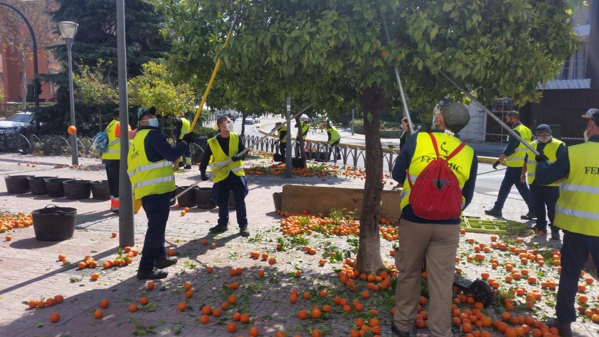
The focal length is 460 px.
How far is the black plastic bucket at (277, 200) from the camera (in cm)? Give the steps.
Edges: (277, 192), (277, 211)
Physical span ≈ 37.9 cm
Span in pixels = 211 − 192 = 19 px
Distance from the camera = focal length × physical span ÷ span in pixels = 460 × 37.9 ÷ 19 = 917.6 cm
